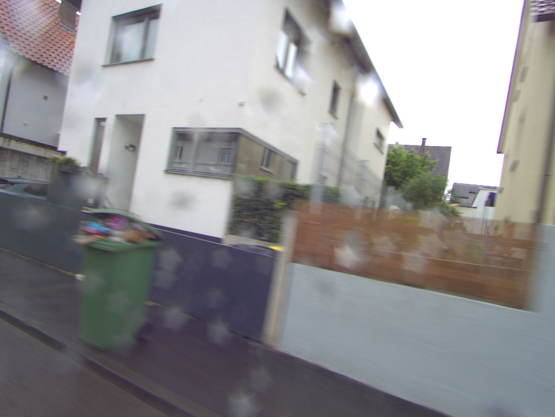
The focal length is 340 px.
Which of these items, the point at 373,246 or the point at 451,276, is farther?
the point at 373,246

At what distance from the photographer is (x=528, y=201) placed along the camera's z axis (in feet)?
22.2

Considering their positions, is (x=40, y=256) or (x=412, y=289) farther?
(x=40, y=256)

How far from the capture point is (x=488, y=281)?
114 inches

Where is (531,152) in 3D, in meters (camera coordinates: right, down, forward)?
(4.85, -1.02, 6.85)

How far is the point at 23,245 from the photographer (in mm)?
6543

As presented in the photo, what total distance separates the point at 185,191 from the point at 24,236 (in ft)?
10.7

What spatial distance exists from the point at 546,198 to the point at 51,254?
9.13m

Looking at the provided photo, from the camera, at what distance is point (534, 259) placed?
2786 mm

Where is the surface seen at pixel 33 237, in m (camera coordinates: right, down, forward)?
(-4.72, 0.54, 6.37)

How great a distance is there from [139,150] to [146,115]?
157cm

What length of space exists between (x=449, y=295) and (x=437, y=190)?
46.2ft

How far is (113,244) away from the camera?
3.04 metres

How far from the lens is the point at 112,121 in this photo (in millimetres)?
8722

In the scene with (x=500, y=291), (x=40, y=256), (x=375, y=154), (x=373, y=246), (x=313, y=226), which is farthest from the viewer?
(x=375, y=154)

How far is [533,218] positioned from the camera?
670cm

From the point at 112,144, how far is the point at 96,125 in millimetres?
952

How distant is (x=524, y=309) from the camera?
280cm

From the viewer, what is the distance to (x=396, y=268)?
10.7 feet

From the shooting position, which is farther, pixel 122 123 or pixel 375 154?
pixel 375 154

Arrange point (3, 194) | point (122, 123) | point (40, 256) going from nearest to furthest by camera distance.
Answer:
point (40, 256)
point (3, 194)
point (122, 123)

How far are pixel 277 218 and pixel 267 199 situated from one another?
40 centimetres

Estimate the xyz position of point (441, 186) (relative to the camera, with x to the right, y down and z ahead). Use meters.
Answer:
(7.31, -0.93, 15.77)
